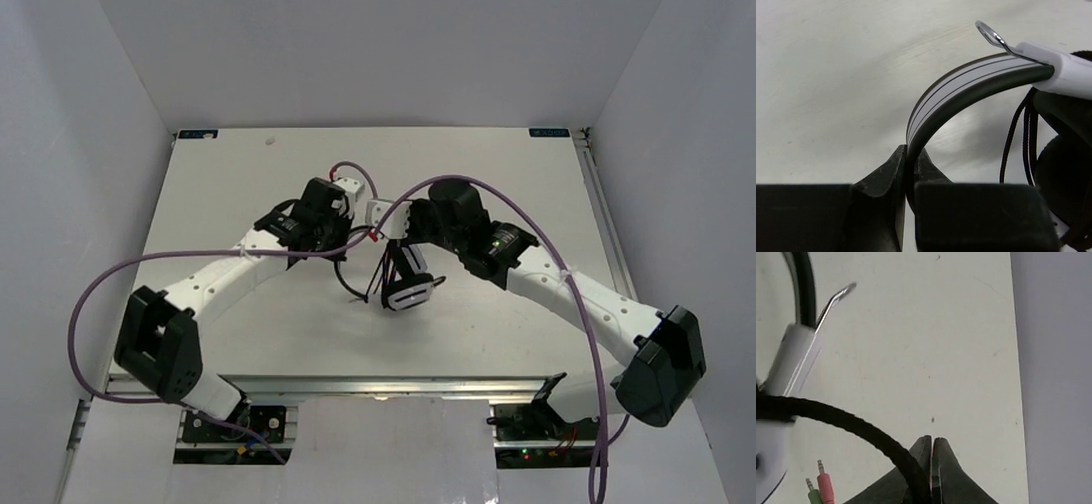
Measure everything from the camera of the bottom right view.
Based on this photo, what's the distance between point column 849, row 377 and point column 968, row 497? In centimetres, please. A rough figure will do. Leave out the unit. 32
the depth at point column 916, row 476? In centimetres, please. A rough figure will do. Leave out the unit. 10
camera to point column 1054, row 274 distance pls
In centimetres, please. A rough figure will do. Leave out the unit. 55
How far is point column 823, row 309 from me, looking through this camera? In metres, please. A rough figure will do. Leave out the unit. 0.37
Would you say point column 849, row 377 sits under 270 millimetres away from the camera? No
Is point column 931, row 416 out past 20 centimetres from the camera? Yes
